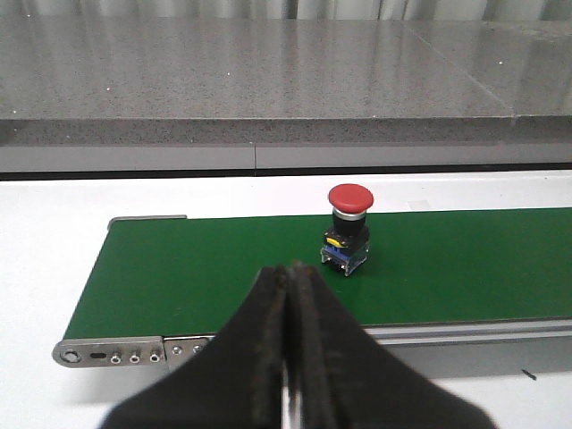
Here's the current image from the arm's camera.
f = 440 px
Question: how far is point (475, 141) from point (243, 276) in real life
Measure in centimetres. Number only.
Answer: 44.0

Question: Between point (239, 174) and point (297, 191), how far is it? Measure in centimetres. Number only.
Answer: 9.8

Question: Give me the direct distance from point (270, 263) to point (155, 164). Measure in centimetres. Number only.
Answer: 32.0

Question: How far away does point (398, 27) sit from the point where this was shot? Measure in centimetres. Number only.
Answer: 109.4

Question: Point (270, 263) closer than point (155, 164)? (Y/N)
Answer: Y.

